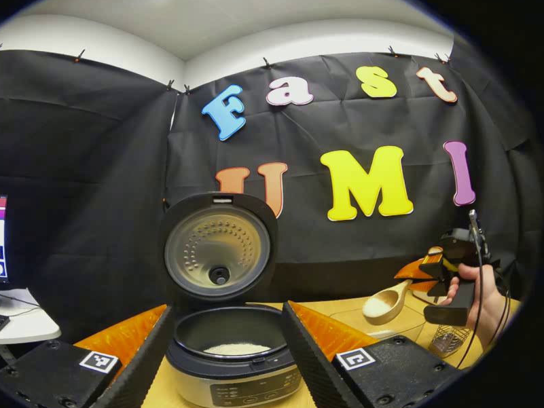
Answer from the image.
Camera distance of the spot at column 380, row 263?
681 millimetres
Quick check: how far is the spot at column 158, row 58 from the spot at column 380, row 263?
2200 millimetres
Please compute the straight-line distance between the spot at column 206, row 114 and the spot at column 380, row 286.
1182 millimetres
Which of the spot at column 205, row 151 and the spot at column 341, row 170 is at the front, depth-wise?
The spot at column 341, row 170
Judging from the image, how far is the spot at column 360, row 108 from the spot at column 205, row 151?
726 millimetres
